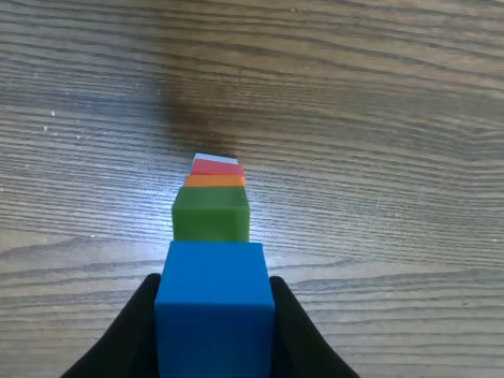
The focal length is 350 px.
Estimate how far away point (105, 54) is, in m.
0.202
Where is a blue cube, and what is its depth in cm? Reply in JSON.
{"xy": [215, 308], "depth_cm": 7.4}
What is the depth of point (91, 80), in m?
0.206
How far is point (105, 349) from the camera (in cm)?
6.3
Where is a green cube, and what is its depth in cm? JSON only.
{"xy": [209, 207], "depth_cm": 11.9}
